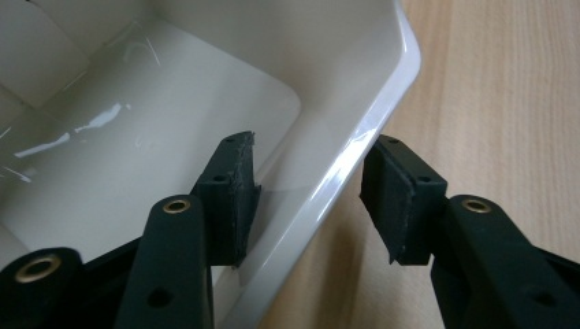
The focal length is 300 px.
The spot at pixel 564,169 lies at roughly 127 mm from the camera.
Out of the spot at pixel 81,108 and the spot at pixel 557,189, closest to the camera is the spot at pixel 557,189.
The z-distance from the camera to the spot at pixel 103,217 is 127 mm.
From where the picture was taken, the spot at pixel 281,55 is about 140 mm away.
